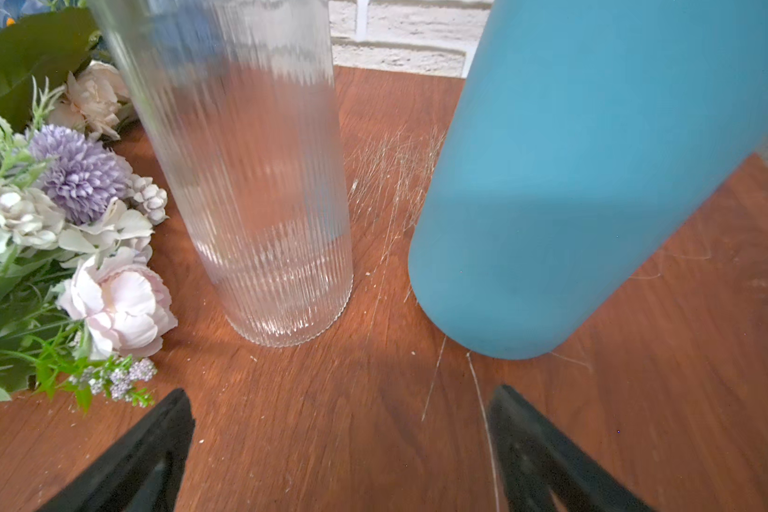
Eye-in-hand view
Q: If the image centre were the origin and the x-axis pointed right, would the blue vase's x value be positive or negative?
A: positive
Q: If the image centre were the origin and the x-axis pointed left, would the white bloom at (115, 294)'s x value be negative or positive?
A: positive
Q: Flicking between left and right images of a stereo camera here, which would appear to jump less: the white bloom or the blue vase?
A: the white bloom
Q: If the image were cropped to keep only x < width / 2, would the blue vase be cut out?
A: yes
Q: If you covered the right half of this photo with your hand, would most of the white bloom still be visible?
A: yes
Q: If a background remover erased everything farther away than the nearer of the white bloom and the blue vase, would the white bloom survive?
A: no
